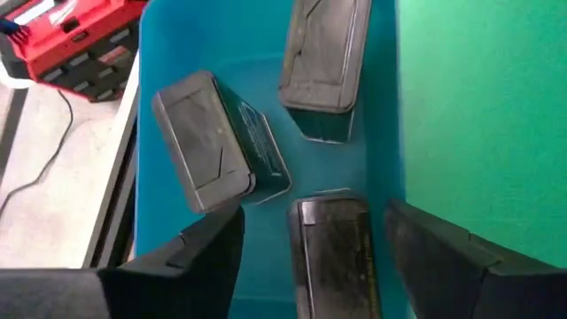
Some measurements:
To reach the dark grey tin located at (332, 252), which vertical direction in the picture must the teal tray located at (152, 168) travel?
Answer: down
What horizontal direction, left or right, takes the dark grey tin located at (332, 252) to the teal tray located at (152, 168) in this picture?
Answer: left
Would the fingertips stop short of being level with the teal tray located at (152, 168) if the gripper moved 7.1 centimeters the way it points?
Answer: No.
